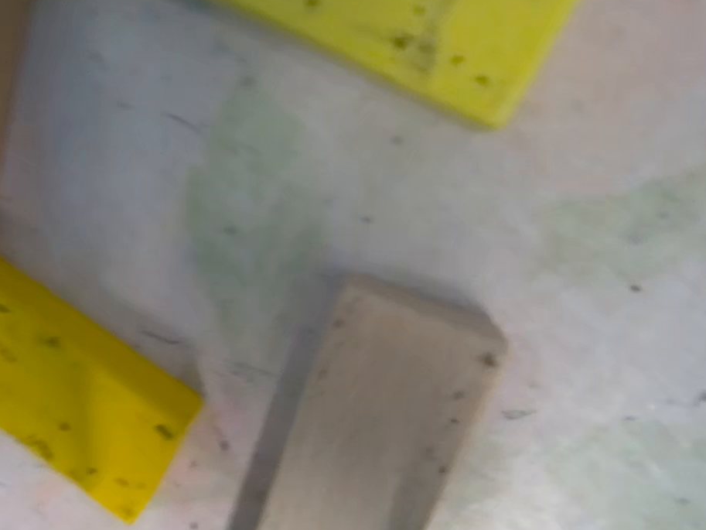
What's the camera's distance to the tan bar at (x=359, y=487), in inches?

4

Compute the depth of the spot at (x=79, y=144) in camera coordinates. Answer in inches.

4

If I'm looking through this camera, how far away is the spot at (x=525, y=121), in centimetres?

10

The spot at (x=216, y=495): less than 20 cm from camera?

yep

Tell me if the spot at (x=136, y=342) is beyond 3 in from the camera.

yep

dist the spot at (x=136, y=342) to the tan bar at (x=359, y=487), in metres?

0.06

